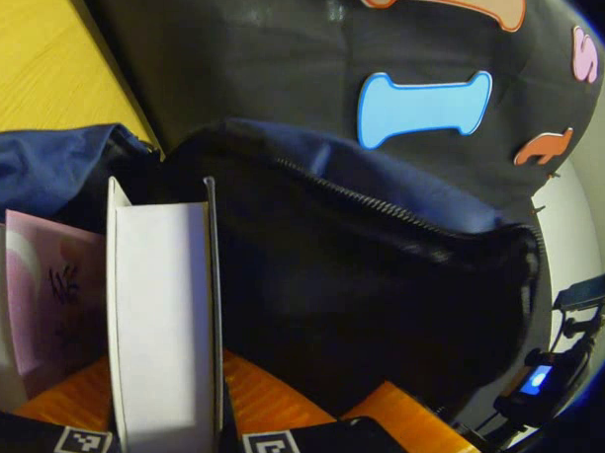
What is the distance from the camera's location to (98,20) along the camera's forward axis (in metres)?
0.249

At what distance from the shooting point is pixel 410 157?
0.554 metres

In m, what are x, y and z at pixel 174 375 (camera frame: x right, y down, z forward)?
(-0.034, 0.053, 0.081)

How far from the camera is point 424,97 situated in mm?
429

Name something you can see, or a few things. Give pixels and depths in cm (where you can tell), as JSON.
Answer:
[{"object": "thick white-edged book", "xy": [161, 328], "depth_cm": 8.3}, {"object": "pink book", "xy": [42, 298]}]

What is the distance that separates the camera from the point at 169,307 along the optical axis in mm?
85

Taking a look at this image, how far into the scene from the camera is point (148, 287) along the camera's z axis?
84mm

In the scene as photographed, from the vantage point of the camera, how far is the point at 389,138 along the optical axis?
50.4 centimetres

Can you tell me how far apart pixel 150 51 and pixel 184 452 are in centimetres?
42.6

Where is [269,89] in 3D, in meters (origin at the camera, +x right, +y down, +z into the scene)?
(-0.031, -0.206, 0.387)

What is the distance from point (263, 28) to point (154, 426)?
40.5 cm

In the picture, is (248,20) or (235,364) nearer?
(235,364)

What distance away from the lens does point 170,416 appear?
0.076 m

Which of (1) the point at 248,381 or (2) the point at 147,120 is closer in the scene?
(1) the point at 248,381

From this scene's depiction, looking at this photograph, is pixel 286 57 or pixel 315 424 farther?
pixel 286 57

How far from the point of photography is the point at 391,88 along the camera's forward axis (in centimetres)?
41.1

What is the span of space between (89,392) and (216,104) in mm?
410

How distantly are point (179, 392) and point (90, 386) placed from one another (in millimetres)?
35
